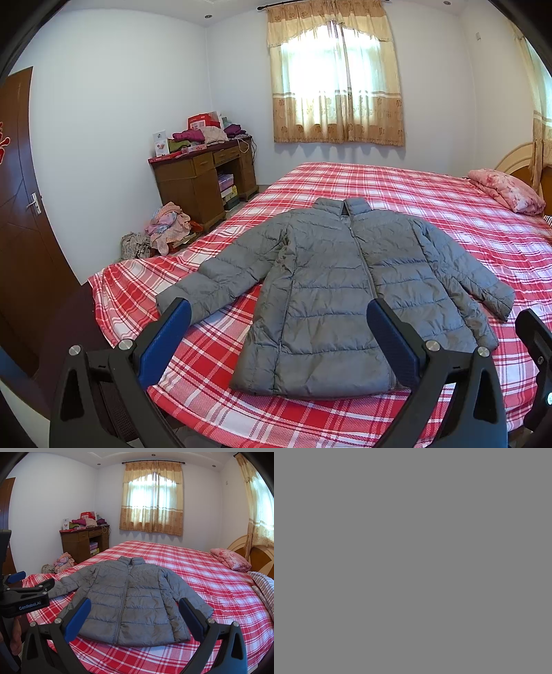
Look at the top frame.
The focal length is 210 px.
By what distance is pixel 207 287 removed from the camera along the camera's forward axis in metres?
0.424

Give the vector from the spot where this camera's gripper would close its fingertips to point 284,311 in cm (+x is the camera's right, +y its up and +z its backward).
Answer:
(1.2, -9.9, -23.5)

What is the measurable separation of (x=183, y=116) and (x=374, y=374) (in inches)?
104.65

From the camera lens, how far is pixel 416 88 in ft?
4.760

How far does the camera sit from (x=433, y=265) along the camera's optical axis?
401 mm

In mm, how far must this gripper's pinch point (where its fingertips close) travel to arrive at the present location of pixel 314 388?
215

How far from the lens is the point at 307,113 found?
6.678ft

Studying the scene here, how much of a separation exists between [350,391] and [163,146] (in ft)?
6.994

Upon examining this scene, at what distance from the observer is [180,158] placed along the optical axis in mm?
1600

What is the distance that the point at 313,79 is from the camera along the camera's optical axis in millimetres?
1805

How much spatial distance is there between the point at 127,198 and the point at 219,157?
0.988m

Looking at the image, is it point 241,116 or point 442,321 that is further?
point 241,116

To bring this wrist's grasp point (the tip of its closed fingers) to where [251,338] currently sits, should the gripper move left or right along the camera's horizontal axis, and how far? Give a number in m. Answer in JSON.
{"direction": "left", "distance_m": 0.044}

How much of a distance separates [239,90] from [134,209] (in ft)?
6.121

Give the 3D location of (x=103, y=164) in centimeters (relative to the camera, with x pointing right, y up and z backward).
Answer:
(-147.3, 62.3, -127.2)

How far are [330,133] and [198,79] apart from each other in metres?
1.802

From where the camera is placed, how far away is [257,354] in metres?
0.292

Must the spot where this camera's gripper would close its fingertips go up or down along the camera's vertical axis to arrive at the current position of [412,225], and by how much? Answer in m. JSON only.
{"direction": "up", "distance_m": 0.070}

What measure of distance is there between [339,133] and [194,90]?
5.985ft

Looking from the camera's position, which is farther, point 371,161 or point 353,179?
point 371,161

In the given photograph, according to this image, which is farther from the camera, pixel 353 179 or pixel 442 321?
pixel 353 179

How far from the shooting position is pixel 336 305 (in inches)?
14.39

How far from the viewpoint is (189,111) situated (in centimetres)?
205.3

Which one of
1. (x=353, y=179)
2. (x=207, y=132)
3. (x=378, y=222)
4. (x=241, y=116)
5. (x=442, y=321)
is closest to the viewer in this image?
(x=442, y=321)

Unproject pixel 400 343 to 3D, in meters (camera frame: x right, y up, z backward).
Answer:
(0.051, -0.044, -0.069)

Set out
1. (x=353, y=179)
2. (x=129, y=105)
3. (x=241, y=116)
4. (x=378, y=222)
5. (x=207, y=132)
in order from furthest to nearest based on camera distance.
(x=241, y=116)
(x=207, y=132)
(x=129, y=105)
(x=353, y=179)
(x=378, y=222)

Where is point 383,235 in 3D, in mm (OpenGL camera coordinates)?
(290, 6, -533)
